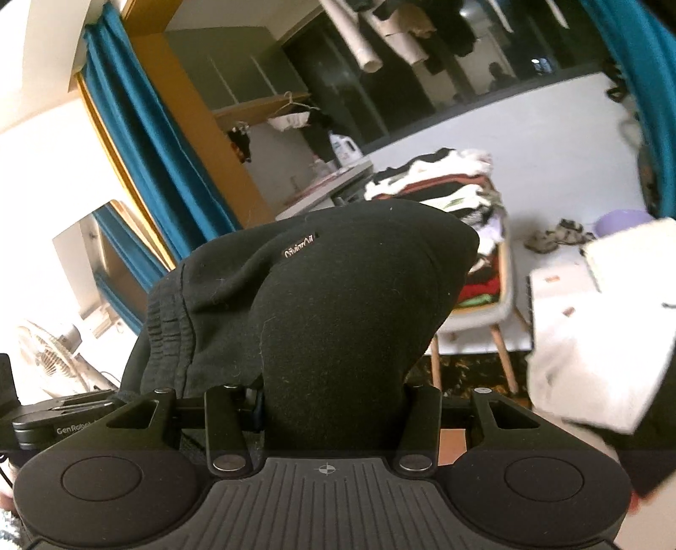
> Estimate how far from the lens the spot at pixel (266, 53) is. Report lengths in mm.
2094mm
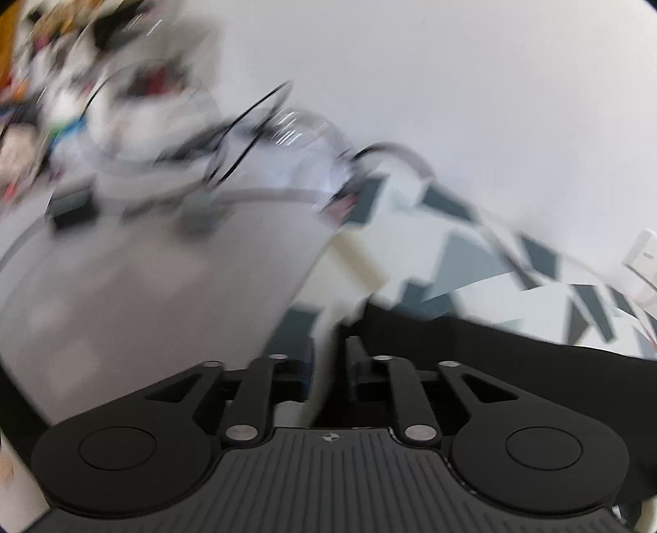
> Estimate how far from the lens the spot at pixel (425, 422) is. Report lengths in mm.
65mm
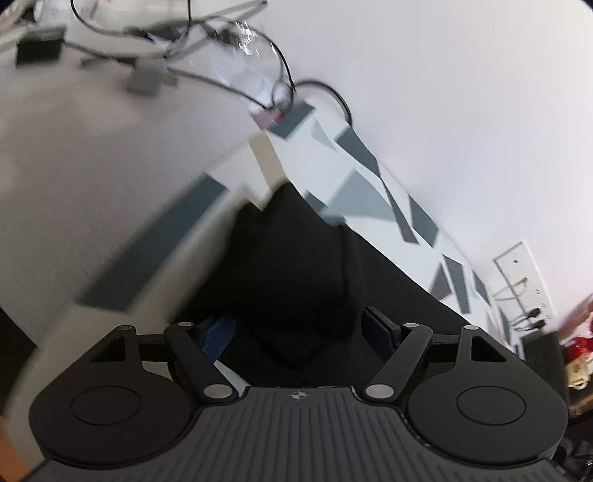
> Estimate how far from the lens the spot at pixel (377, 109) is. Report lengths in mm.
461mm
